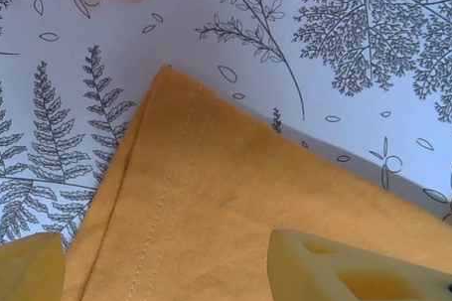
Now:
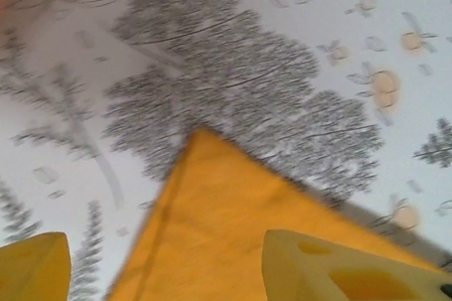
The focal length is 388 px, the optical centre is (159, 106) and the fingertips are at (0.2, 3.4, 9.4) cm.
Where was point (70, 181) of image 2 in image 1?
[254, 83]
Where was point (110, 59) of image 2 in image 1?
out of view
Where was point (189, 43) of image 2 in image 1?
out of view
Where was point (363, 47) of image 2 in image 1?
out of view
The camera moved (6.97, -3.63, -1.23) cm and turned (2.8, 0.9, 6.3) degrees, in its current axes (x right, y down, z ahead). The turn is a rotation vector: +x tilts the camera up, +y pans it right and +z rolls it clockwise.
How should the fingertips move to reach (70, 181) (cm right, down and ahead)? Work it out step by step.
Same point in image 1: (254, 83)
Lens distortion: small
Without the rotation = (254, 83) rotated by (-2.8, -0.9, -6.3) degrees = (245, 92)
Shift in x = 245 - 70 = 175 px
Pixels from centre = 245 - 159 = 86 px
Depth = (focal length × move right - pixels from centre × move ahead) / shift = (388 × 6.97 - 86 × (-1.23)) / 175 = (2704.36 - (-105.78)) / 175 = 2810.14 / 175 = 16.1 cm
Right of the camera = (x - centre x) × depth / focal length = (70 - 159) × 16.1 / 388 = -3.7 cm
Down from the camera = (y - centre y) × depth / focal length = (181 - 106) × 16.1 / 388 = 3.1 cm
From the fingertips = (right, down, depth) - fingertips = (-3.7, 3.1, 16.1) - (0.2, 3.4, 9.4) = (-3.9, -0.3, 6.7) cm
Between the fingers? no
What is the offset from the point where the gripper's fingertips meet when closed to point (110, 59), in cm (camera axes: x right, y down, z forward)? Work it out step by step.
Same point in image 1: out of view, so can't triangulate
Depth by eye ≈ 16.7 cm
Right of the camera = (x - centre x) × depth / focal length = (110 - 159) × 16.7 / 388 = -2.1 cm
Down from the camera = (y - centre y) × depth / focal length = (59 - 106) × 16.7 / 388 = -2.0 cm
From the fingertips = (right, down, depth) - fingertips = (-2.1, -2.0, 16.7) - (0.2, 3.4, 9.4) = (-2.3, -5.4, 7.3) cm
Between the fingers? no
